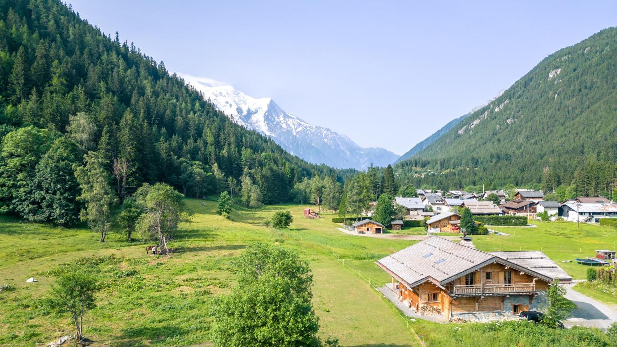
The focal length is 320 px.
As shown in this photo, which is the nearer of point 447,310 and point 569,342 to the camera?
point 569,342

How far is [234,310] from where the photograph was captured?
1591 centimetres

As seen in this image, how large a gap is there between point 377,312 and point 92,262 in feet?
110

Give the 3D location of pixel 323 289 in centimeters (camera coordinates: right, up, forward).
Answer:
(167, -1269, 3503)

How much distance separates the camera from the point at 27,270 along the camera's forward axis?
34812 millimetres

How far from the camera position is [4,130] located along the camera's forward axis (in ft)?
218

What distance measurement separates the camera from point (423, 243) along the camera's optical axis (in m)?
38.4

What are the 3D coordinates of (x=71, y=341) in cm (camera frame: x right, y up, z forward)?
(-1553, -1105, 2106)

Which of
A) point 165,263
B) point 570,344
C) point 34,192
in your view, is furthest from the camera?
point 34,192

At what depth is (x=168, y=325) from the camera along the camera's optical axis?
24.7 metres

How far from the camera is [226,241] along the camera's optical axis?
58000 millimetres

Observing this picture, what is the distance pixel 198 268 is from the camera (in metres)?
40.9

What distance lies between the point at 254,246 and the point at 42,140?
6600 centimetres

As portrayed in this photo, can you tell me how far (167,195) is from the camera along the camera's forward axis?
1969 inches

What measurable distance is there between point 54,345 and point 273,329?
15928mm

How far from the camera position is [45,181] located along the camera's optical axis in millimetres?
57406

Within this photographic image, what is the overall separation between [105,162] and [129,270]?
46807 millimetres

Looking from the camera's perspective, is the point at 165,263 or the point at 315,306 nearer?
the point at 315,306

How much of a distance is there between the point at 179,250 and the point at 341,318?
32.0 metres

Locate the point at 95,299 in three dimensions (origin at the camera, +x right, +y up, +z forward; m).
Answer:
(-15.86, -9.42, 23.91)

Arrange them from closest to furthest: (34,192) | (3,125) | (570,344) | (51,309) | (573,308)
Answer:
(570,344) → (51,309) → (573,308) → (34,192) → (3,125)

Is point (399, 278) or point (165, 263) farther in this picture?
point (165, 263)

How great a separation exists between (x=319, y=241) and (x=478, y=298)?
3822 centimetres
